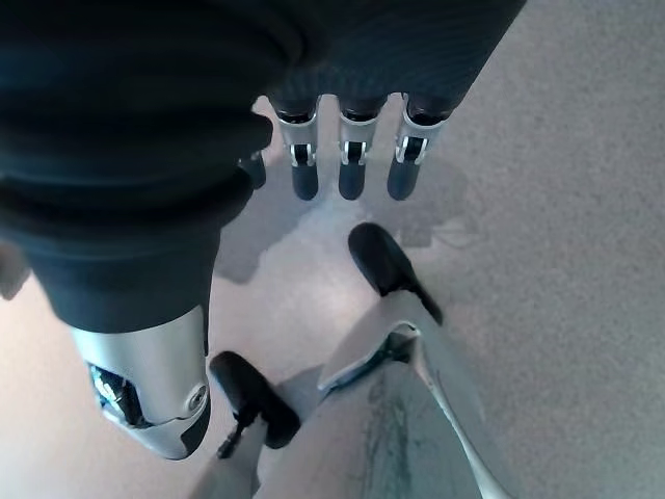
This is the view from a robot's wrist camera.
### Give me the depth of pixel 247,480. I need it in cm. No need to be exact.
42 cm.

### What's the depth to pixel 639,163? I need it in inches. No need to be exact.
17 in.

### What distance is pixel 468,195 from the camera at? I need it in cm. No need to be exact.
49 cm.

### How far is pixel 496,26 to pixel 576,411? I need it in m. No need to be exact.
0.57 m.

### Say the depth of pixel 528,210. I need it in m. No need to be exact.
0.47 m.

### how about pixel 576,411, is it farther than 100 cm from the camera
Nope.

